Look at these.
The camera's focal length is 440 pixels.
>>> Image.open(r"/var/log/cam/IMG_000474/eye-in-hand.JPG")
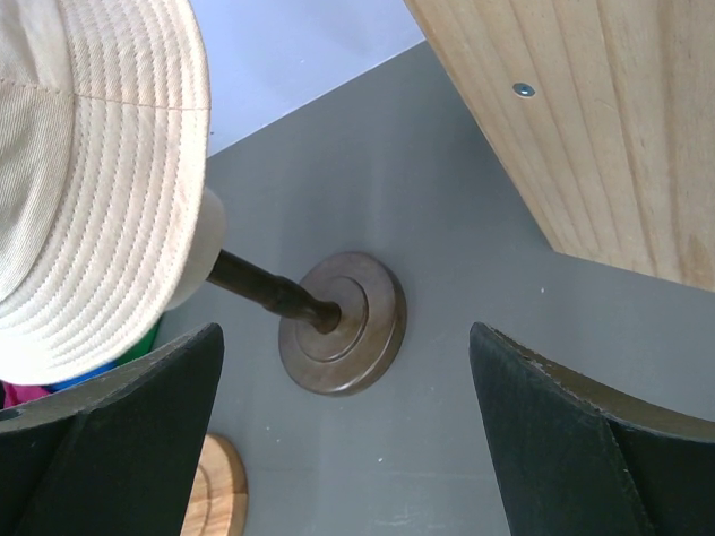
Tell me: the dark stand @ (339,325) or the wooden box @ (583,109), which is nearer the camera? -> the wooden box
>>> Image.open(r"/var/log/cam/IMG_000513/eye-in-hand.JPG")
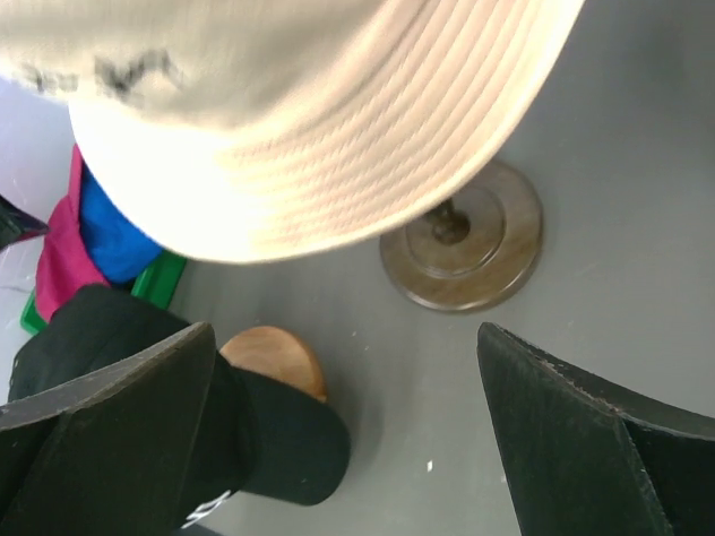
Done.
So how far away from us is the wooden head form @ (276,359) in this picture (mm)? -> around 464 millimetres
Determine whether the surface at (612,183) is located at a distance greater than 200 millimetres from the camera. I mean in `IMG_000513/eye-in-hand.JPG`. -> yes
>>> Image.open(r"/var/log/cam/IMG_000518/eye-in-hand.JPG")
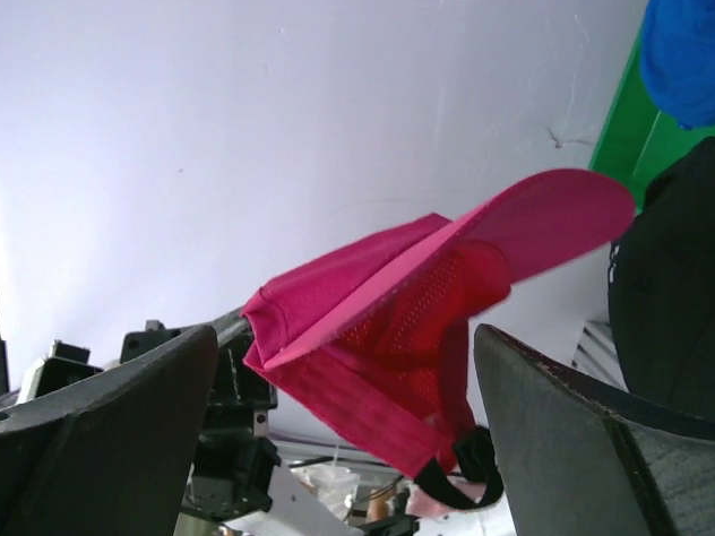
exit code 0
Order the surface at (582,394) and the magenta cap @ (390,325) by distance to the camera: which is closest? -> the surface at (582,394)
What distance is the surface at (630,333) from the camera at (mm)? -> around 230 millimetres
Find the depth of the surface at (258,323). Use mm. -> around 229 millimetres
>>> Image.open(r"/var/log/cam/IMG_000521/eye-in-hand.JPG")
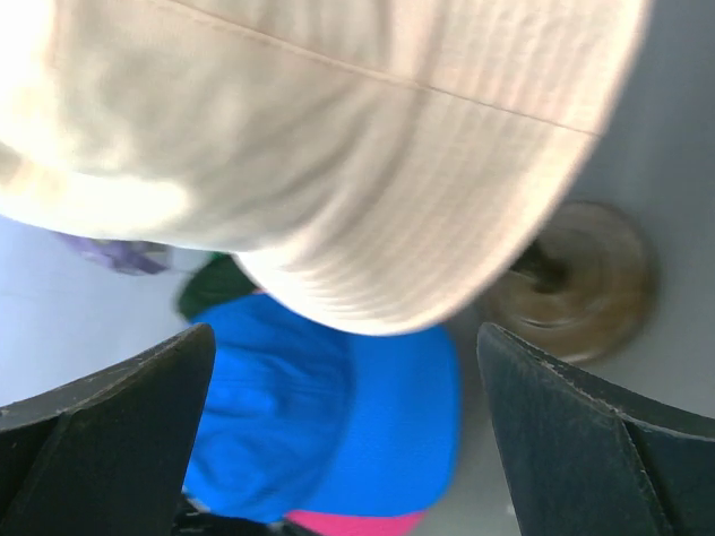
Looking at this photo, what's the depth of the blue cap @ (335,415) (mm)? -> around 325 millimetres
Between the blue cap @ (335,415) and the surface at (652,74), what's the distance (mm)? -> around 422 millimetres
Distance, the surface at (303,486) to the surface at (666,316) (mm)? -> around 309 millimetres
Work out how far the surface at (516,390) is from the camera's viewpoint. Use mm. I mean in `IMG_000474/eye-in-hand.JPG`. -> around 107 millimetres
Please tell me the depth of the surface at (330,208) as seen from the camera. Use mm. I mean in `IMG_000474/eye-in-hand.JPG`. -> around 559 millimetres
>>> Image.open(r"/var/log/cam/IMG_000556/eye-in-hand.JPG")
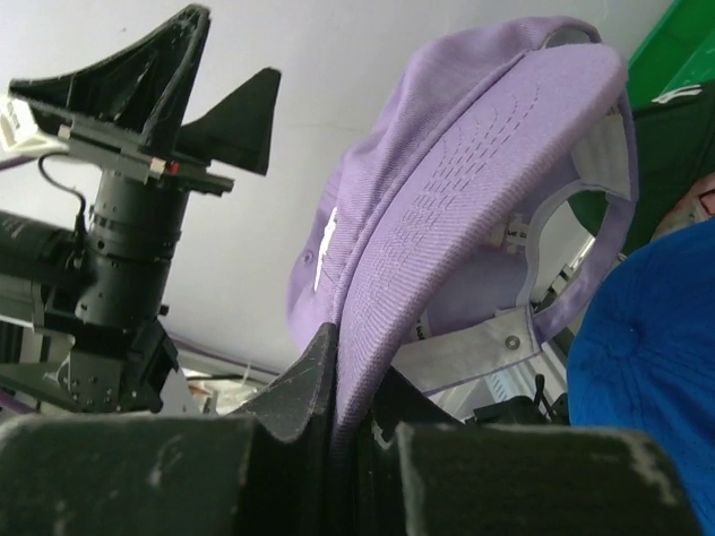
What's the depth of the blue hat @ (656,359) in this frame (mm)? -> around 191 millimetres
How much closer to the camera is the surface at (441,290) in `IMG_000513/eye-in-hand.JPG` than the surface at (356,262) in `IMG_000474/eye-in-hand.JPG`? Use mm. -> 68 millimetres
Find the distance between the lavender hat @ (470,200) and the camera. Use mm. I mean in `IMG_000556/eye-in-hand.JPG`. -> around 91 millimetres
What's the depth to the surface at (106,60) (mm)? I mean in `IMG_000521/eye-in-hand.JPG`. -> around 89 millimetres
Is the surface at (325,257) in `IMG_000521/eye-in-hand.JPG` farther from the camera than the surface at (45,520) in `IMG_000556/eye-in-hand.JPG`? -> yes
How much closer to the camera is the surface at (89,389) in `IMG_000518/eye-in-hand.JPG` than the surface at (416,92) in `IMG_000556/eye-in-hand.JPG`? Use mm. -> 48 millimetres
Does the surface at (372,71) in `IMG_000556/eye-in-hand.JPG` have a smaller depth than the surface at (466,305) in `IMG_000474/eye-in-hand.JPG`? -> no
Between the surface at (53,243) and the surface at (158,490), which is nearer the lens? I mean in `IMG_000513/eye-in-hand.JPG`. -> the surface at (158,490)
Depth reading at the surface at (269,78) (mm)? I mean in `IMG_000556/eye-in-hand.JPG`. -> around 324 millimetres
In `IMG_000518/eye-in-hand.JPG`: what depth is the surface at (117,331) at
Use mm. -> around 718 millimetres
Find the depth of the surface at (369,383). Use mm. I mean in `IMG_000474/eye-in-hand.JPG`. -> around 427 millimetres
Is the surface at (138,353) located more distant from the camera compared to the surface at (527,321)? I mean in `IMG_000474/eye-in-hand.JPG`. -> yes
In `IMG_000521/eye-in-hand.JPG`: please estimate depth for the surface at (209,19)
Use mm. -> around 89 millimetres
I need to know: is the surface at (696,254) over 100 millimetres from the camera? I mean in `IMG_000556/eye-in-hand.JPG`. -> yes
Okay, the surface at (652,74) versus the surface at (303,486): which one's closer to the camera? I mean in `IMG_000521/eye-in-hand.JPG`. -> the surface at (303,486)
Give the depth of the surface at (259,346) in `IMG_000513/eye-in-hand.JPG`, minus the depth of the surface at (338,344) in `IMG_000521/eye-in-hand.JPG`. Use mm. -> 128 millimetres
